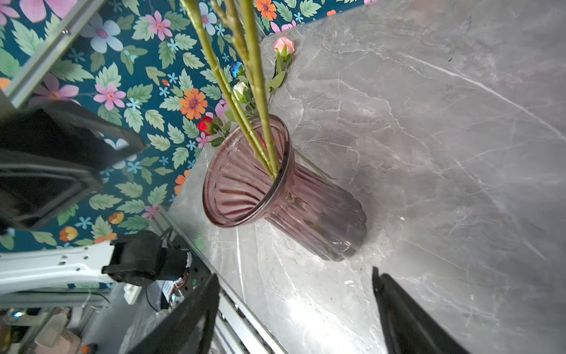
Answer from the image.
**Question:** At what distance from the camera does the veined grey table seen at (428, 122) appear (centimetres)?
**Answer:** 31.1

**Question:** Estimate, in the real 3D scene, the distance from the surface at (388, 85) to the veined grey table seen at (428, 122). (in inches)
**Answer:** 4.4

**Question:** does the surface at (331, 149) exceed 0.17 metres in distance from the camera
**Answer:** Yes

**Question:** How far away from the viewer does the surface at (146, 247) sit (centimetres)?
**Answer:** 39.9

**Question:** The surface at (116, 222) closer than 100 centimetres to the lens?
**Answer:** Yes

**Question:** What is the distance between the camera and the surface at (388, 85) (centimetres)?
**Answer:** 37.9

